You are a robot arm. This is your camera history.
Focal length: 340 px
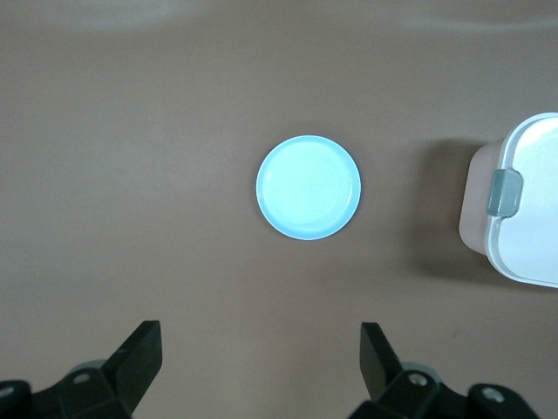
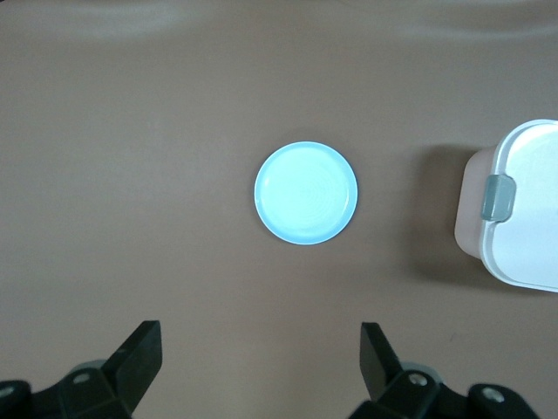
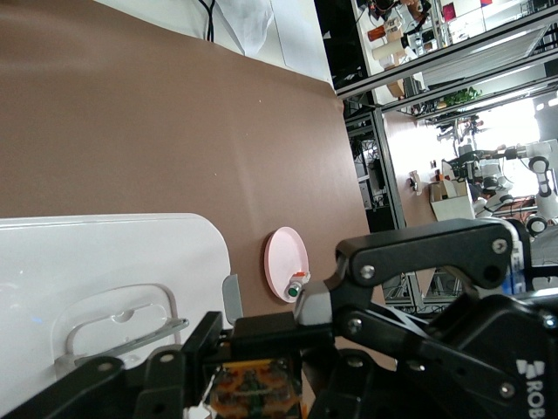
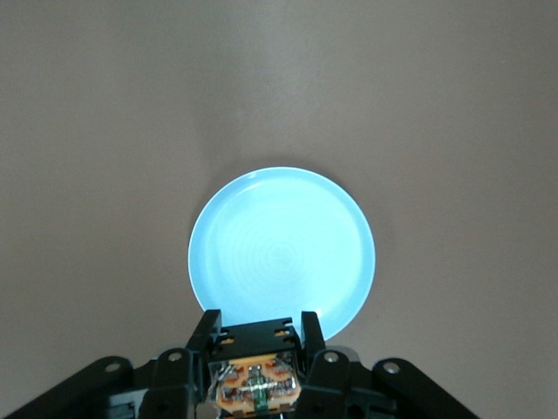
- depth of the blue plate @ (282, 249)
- It's about 13.8 inches away.
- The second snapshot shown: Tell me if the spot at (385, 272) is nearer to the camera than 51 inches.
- Yes.
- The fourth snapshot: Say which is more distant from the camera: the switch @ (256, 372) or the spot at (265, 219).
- The spot at (265, 219) is further.
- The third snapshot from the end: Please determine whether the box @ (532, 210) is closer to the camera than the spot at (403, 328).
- Yes.
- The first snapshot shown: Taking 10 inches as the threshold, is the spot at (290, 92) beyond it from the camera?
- Yes.
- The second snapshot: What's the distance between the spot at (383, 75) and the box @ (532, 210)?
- Close to 13.1 inches.
